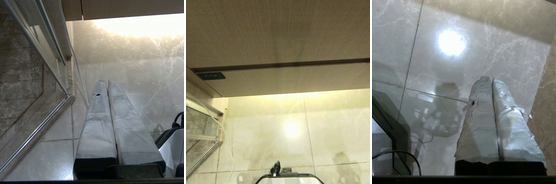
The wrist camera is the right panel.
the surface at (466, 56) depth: 712 mm
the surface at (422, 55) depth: 695 mm
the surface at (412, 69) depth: 700 mm
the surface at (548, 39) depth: 725 mm
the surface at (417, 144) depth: 758 mm
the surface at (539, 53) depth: 734 mm
